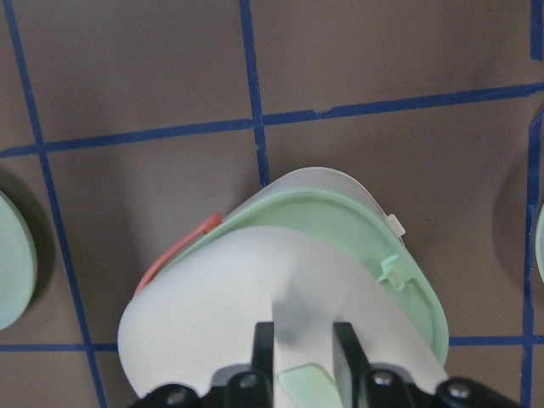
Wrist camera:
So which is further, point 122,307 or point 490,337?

Point 122,307 is further.

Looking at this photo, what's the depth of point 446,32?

Its depth is about 13.3 inches.

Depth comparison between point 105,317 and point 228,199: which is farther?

Point 105,317 is the farther one.

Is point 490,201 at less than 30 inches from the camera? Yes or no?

yes

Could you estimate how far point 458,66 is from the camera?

Point 458,66 sits about 13.5 inches away.

